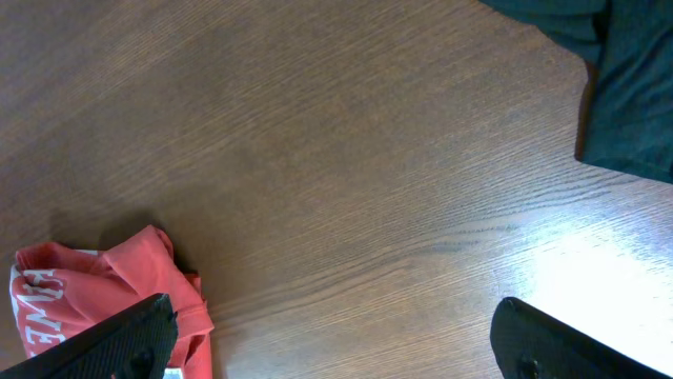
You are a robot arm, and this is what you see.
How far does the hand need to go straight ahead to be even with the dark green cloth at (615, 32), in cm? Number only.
19.6
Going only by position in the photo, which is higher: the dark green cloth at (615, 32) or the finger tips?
the dark green cloth at (615, 32)
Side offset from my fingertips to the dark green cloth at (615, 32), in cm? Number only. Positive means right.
20.1
